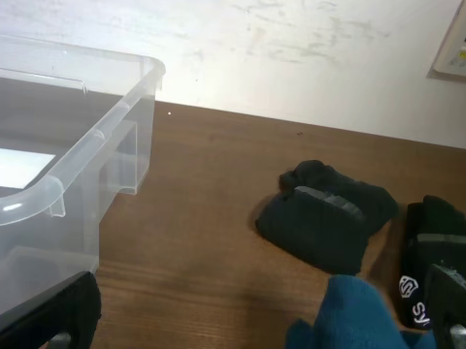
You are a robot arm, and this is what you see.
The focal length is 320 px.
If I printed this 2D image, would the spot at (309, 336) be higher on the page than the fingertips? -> No.
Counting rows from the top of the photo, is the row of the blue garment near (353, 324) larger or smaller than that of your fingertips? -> The row number is larger for the blue garment near (353, 324).
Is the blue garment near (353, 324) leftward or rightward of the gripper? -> My answer: right.
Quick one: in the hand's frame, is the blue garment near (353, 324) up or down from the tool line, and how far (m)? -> It's 0.063 metres down in the gripper's frame.
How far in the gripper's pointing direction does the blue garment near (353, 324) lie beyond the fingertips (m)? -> 0.040 metres or so.
